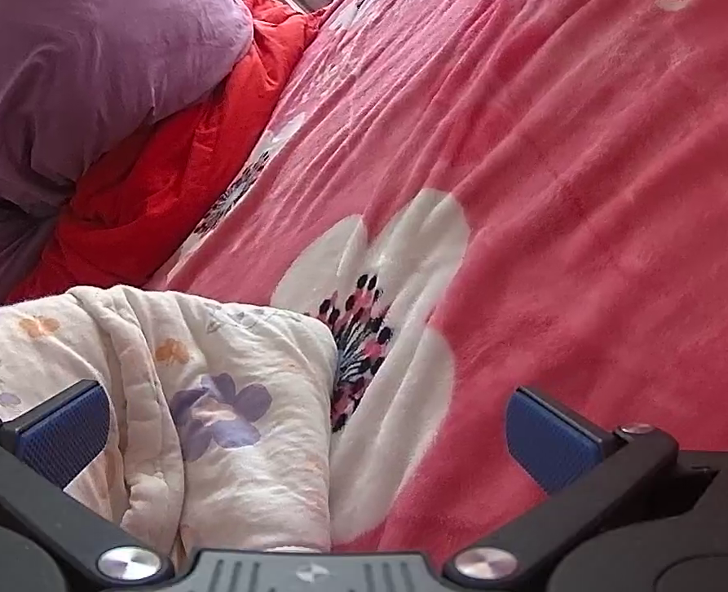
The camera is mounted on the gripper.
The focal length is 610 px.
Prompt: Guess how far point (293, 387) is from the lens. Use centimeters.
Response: 25.9

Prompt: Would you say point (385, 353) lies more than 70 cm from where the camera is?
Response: No.

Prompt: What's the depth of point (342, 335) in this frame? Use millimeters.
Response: 329

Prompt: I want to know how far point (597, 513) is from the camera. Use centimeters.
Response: 7.0

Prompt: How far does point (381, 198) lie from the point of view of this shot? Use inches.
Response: 14.5

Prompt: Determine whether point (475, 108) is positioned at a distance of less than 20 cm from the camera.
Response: No.

